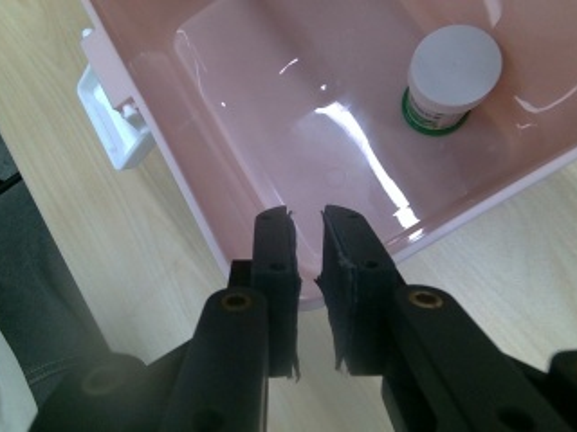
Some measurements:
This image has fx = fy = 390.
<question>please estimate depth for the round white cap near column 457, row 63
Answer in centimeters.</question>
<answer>The round white cap near column 457, row 63 has a depth from the camera of 18.2 centimeters.</answer>
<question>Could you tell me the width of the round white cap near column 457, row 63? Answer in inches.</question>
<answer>From the image, the width of the round white cap near column 457, row 63 is estimated at 1.6 inches.</answer>
